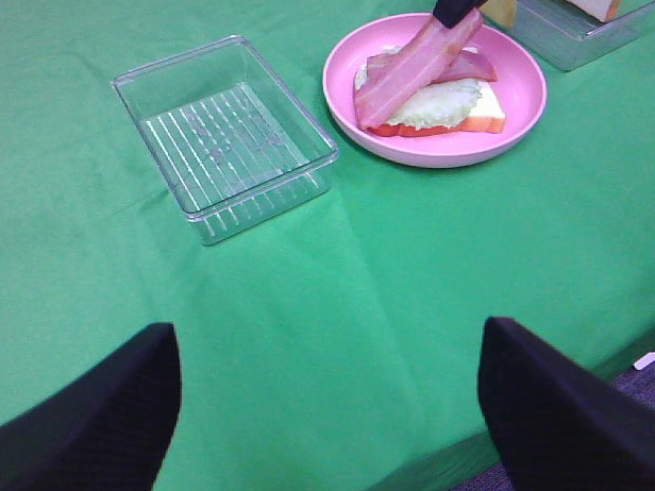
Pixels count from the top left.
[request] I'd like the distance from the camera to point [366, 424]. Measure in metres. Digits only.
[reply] 0.347
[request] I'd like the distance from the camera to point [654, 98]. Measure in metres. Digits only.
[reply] 0.520
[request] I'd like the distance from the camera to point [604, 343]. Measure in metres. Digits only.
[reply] 0.380
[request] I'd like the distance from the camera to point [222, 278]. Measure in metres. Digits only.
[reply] 0.410
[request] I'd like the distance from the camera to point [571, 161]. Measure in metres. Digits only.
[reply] 0.474
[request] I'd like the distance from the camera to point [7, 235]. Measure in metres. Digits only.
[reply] 0.438
